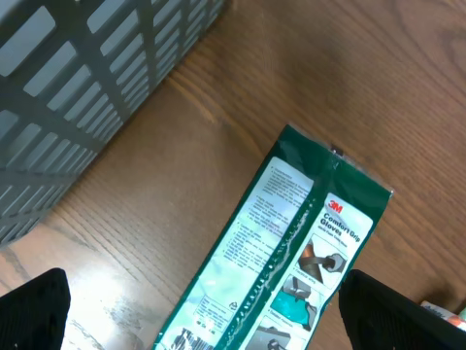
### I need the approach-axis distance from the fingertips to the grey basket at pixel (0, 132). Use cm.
5 centimeters

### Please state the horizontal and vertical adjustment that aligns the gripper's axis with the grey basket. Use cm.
left 8 centimeters, up 3 centimeters

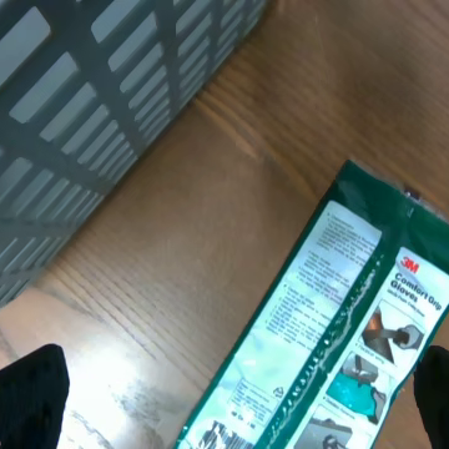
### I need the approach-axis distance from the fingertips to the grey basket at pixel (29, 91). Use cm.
5 centimeters

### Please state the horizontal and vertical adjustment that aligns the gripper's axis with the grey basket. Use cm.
left 6 centimeters, up 6 centimeters

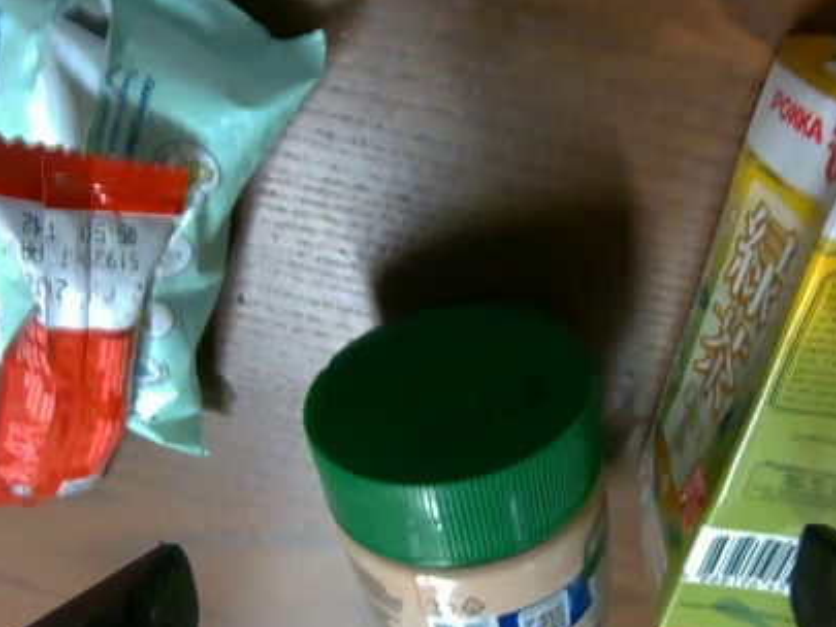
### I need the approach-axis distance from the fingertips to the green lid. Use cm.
5 centimeters

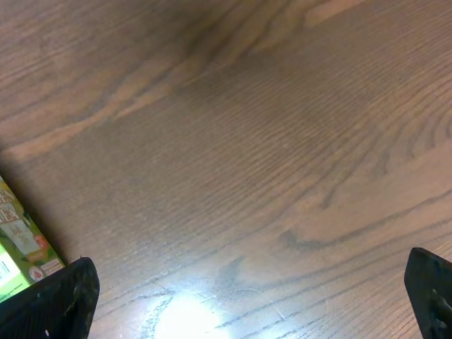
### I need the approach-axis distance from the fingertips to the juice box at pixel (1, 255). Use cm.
11 centimeters

